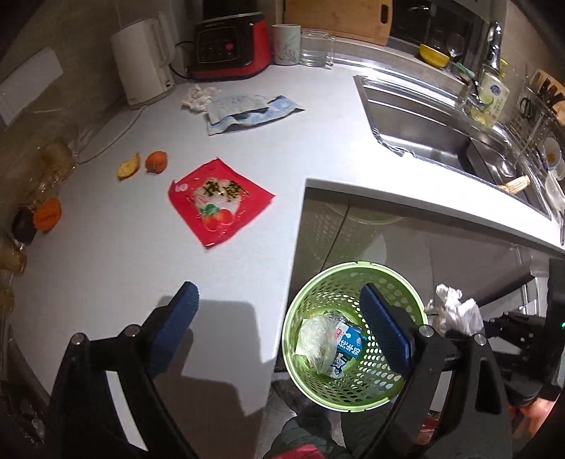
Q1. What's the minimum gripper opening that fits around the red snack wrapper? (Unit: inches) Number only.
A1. 3.5

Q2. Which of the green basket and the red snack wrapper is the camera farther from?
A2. green basket

